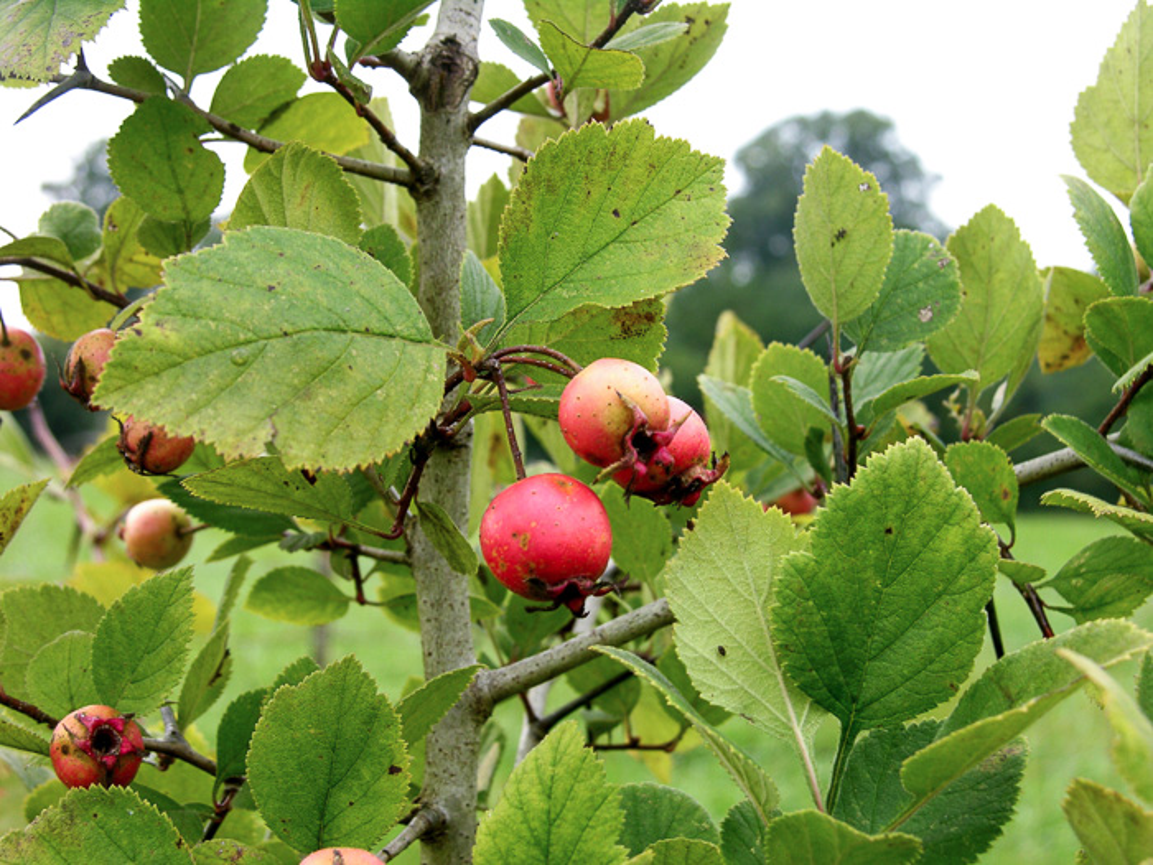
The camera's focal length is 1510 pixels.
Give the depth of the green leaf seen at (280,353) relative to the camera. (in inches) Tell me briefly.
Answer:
Estimated at 7.8 inches.
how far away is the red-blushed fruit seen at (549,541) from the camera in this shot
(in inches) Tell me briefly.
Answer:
About 8.2 inches from the camera.
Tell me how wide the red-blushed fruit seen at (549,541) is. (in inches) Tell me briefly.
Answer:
My estimate is 0.7 inches.
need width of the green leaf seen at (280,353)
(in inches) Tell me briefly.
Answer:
Somewhere near 1.2 inches.
